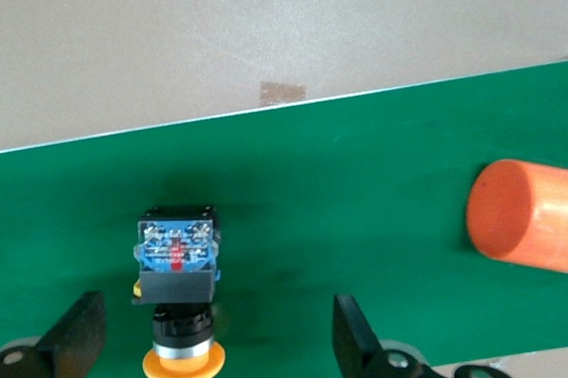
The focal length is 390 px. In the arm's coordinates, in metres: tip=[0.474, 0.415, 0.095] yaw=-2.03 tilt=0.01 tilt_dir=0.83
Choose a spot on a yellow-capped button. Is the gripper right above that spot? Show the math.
Yellow-capped button: at (177, 272)
Spot straight below the gripper: (226, 276)
Offset right in the image ≈ -0.016 m
Offset up in the image ≈ 0.020 m
Image right, in the arm's axes = (cos(yaw), sin(yaw)) = (cos(-2.03), sin(-2.03)) = (-0.443, -0.896)
Image up, in the arm's axes = (-sin(yaw), cos(yaw)) = (0.896, -0.443)
Move = offset right × image right + offset up × image up = -0.016 × (-0.443, -0.896) + 0.020 × (0.896, -0.443) = (0.025, 0.005) m
New position = tip + move = (0.474, 0.415) + (0.025, 0.005) = (0.499, 0.420) m
Length of the move = √(0.025² + 0.005²) = 0.025 m
Lined up (within 0.02 m)? 0.025 ≥ 0.02, so no
